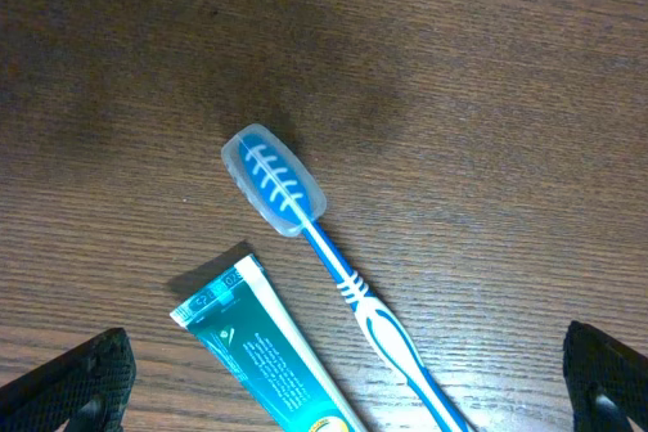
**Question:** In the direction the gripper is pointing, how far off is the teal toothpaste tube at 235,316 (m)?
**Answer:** Looking down the gripper's axis, the fingertips are behind the teal toothpaste tube at 235,316 by 0.043 metres.

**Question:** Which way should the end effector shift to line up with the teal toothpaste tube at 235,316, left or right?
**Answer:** To line up with the teal toothpaste tube at 235,316, the gripper must shift left.

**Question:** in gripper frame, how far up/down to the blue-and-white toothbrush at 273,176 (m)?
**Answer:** The up/down move of the end effector in its own frame that lines it up with the blue-and-white toothbrush at 273,176 is 0.024 metres up.

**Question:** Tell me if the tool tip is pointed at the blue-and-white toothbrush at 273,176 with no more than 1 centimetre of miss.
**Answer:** No

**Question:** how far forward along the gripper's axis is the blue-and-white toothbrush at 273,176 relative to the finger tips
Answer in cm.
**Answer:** Counting only the direction the gripper points, the blue-and-white toothbrush at 273,176 is ahead of the jaw tips by 4.7 centimetres.

